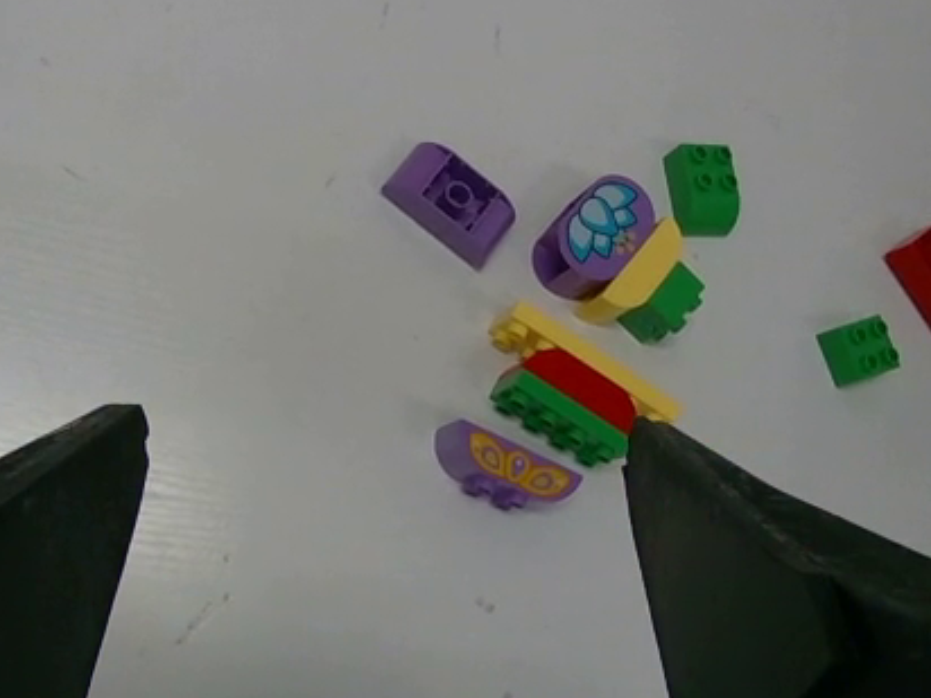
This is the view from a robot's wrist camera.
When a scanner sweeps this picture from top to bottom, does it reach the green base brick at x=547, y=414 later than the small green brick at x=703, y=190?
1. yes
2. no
1. yes

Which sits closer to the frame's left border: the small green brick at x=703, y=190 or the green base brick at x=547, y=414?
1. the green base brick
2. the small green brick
1. the green base brick

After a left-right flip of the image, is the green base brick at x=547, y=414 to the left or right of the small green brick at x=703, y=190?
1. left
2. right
2. right

